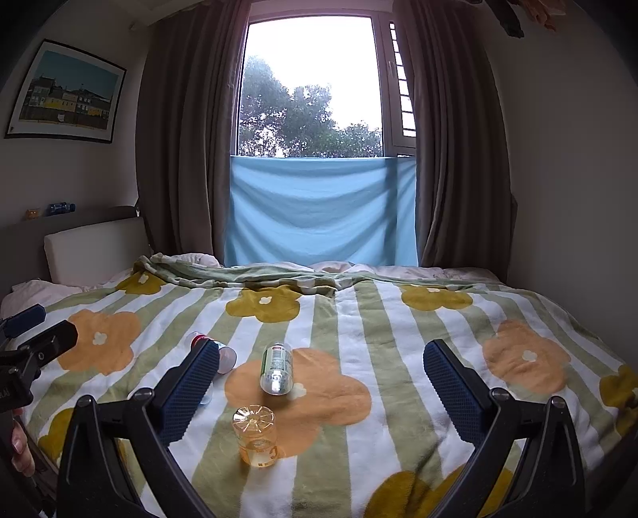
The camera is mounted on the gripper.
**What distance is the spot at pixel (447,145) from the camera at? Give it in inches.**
approx. 37.5 in

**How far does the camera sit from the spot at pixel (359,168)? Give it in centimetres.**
approx. 120.6 cm

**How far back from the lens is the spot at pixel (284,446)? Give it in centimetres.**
approx. 28.9 cm

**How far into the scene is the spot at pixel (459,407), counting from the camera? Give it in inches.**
approx. 2.8 in

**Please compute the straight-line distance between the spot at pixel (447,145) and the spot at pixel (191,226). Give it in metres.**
approx. 1.325 m

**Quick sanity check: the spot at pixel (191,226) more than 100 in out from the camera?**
no

